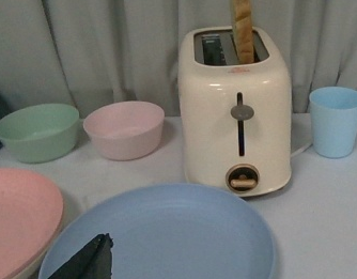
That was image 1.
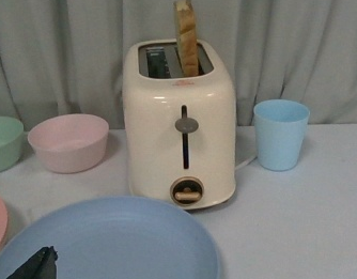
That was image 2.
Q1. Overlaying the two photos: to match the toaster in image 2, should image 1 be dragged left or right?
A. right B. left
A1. B

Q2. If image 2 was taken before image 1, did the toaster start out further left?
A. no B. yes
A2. B

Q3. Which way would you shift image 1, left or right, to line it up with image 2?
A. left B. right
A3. A

